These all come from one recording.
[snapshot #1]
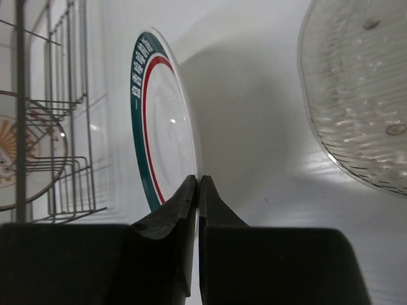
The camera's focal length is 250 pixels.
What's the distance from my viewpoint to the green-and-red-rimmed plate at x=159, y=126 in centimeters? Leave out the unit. 24.9
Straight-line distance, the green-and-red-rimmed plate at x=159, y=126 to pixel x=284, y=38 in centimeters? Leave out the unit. 13.8
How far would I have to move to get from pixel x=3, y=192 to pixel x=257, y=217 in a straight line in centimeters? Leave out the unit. 41.5
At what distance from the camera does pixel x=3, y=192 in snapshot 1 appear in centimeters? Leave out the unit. 39.3
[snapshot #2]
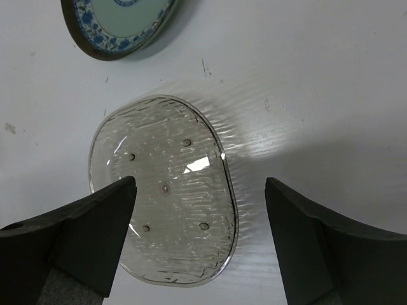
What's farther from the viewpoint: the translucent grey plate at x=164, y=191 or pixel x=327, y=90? translucent grey plate at x=164, y=191
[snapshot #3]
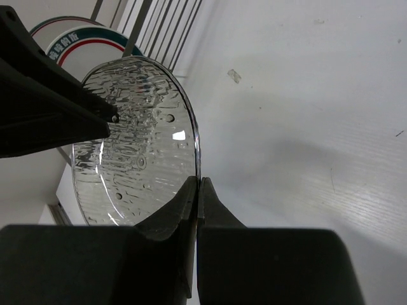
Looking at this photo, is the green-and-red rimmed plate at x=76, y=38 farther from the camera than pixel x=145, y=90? yes
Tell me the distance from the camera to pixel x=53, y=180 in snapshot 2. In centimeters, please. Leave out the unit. 29.7
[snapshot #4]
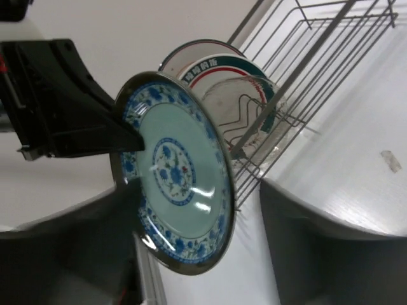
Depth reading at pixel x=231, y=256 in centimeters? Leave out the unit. 37.5
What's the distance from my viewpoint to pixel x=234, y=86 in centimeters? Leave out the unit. 39.2
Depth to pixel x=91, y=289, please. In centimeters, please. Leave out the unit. 8.1
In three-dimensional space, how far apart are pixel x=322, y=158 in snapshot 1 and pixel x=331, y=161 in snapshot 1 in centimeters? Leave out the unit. 0.6
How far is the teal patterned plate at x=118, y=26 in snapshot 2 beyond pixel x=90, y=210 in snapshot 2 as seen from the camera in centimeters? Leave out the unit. 12.4
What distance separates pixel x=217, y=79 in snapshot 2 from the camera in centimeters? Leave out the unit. 17.7
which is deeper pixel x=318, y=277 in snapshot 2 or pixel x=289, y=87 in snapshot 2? pixel x=289, y=87 in snapshot 2
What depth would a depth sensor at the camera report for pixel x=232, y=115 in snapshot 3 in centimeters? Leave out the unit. 32.0
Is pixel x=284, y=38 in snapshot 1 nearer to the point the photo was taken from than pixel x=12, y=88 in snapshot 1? yes
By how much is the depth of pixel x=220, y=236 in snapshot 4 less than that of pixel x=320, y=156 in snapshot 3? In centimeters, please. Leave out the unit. 7.7
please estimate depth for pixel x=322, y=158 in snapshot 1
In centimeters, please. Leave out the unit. 16.3
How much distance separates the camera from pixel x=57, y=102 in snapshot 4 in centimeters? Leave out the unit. 20.5
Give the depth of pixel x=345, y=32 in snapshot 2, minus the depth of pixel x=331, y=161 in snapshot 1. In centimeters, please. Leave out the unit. -2.4
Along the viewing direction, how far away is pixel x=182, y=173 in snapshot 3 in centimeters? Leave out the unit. 16.8
